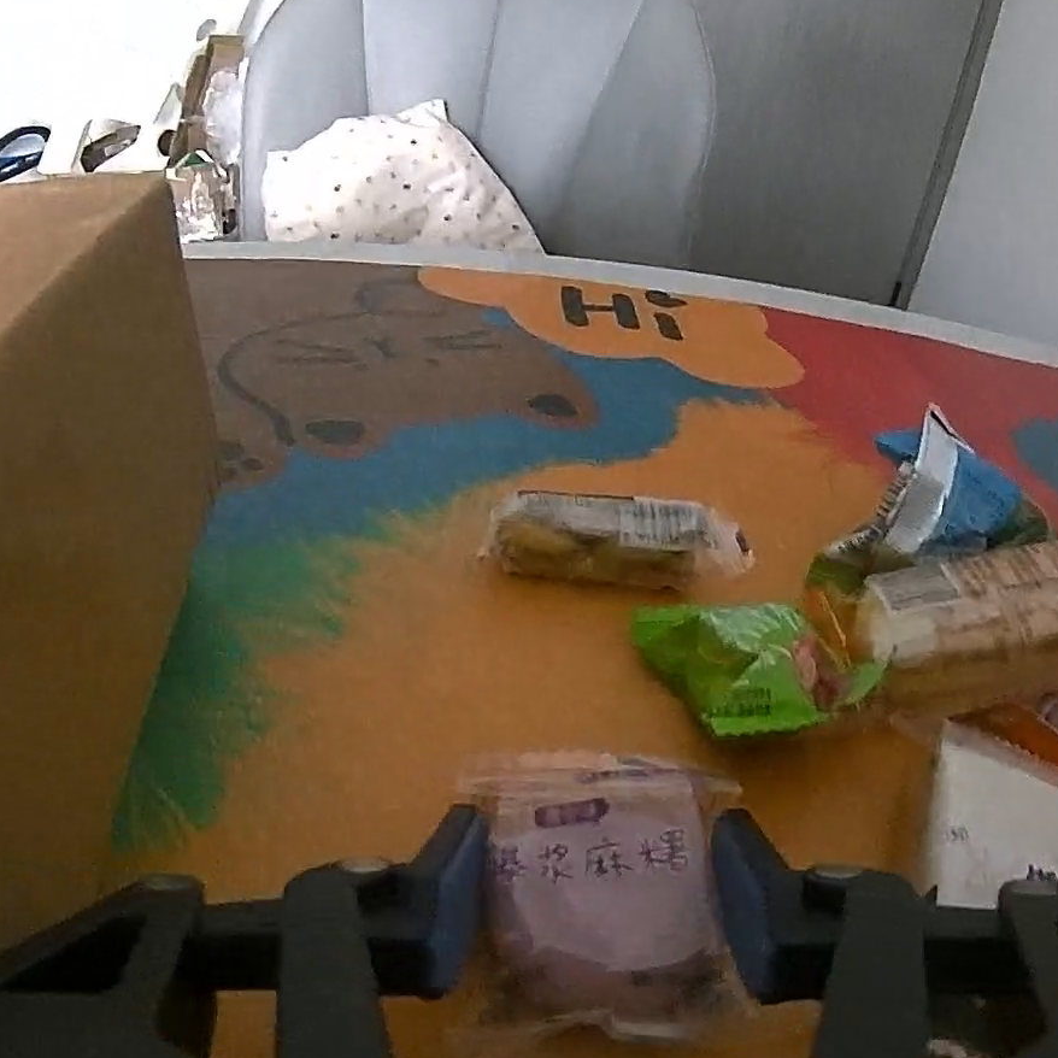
(1) Knock the long cracker pack into the purple snack packet near <595, 897>: which way does the purple snack packet near <595, 897> go on camera, left or right?
Options: left | right
Solution: left
(2) Which vertical rule-of-thirds line is the green packet near <740, 664> nearer to: left or right?
Options: left | right
Solution: right
(3) Which side of the white packet near <1035, 836> is the brown bar packet near <613, 538> not on, left or right?
Options: right | left
Solution: right
(4) By the rule that equal-sized things look smaller with distance, which of two equal-sized objects at these positions would seem smallest, the blue packet near <957, 499> or the purple snack packet near <595, 897>?
Options: the blue packet | the purple snack packet
Solution: the blue packet
(5) If this photo were turned upside down, would the green packet near <740, 664> show up to the left or right of the white packet near <1035, 836>?
Options: left | right
Solution: right
